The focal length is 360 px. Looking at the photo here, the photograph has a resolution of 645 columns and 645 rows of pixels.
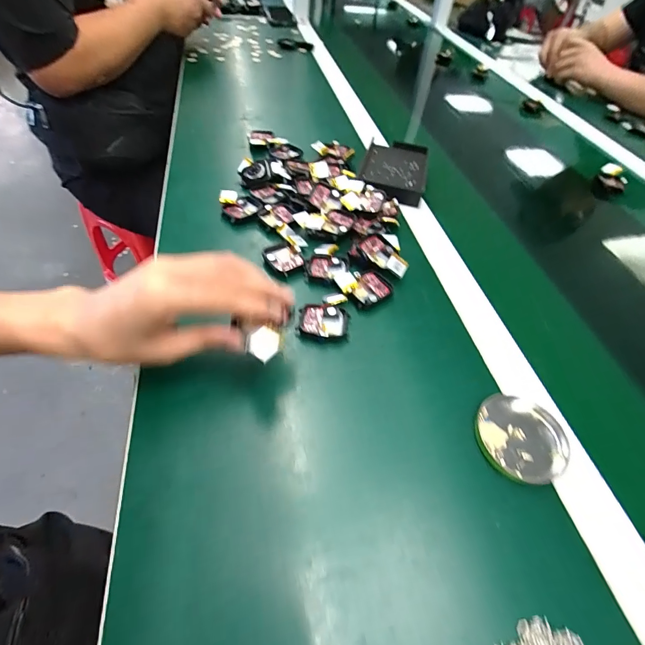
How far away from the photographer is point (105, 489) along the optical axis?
2.974ft

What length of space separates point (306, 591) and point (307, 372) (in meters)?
0.15

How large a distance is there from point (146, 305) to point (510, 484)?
281mm

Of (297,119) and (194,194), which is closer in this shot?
(194,194)

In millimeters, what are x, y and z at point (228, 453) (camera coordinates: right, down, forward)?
(-68, 95, 262)

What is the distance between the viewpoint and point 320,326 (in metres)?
0.33

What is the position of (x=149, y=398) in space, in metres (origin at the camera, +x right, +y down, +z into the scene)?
(-0.134, 0.059, 0.279)

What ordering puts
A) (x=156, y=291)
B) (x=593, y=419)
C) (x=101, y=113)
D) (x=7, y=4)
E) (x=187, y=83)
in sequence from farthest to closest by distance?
(x=187, y=83), (x=101, y=113), (x=7, y=4), (x=593, y=419), (x=156, y=291)

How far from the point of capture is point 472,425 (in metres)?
0.29

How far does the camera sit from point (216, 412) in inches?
11.10

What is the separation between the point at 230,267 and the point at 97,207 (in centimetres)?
77.8

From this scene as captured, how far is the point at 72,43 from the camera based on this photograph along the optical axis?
0.60m

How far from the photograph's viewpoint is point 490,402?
0.29 meters

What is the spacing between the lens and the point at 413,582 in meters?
0.22

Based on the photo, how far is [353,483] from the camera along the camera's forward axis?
26.0 cm

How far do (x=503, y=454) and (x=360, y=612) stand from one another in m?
0.15

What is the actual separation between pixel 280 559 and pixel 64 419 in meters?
1.03

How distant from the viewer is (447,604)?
0.709 ft

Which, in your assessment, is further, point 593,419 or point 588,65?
point 588,65

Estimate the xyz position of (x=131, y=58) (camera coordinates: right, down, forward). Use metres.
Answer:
(-0.373, -0.516, 0.703)

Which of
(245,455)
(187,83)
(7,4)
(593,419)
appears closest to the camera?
(245,455)

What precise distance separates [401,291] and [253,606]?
0.29 meters

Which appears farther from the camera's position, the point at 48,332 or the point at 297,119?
the point at 297,119
